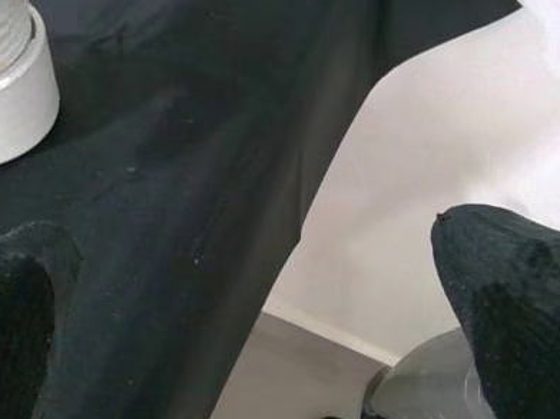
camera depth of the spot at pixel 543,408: 3.0 inches
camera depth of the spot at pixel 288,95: 11.2 inches
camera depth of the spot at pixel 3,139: 8.8 inches
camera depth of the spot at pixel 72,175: 9.3 inches
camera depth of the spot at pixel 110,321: 8.2 inches
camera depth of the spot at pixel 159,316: 8.4 inches
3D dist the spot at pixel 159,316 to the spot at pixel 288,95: 5.1 inches
